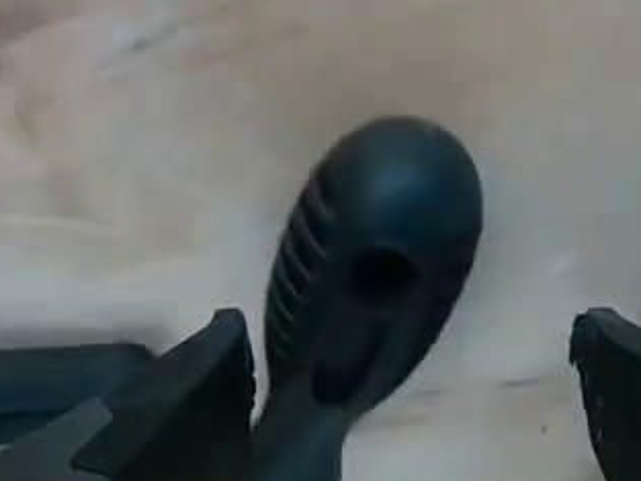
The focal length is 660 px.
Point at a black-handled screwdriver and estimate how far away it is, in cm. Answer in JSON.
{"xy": [386, 222], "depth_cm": 9.6}
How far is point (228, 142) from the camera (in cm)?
10.8
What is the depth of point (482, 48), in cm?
9.4
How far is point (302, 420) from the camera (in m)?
0.12
